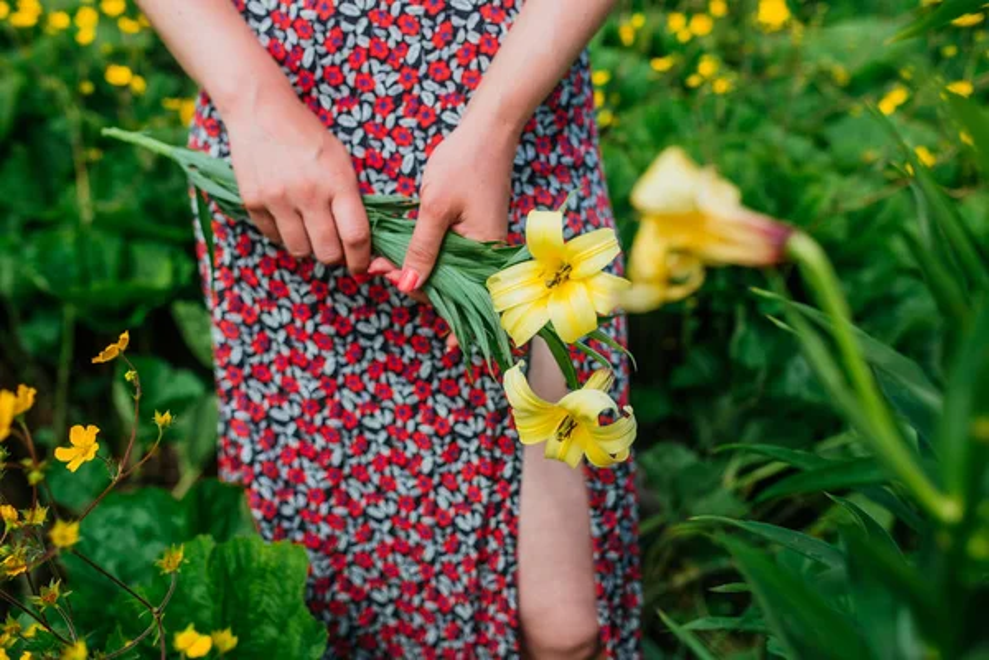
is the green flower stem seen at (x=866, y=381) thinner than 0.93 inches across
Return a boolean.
True
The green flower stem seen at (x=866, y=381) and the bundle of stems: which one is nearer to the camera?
green flower stem
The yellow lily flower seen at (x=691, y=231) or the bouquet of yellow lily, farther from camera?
bouquet of yellow lily
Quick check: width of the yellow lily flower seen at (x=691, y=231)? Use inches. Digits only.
3.0
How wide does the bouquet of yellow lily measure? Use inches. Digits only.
5.5
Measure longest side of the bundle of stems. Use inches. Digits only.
19.1
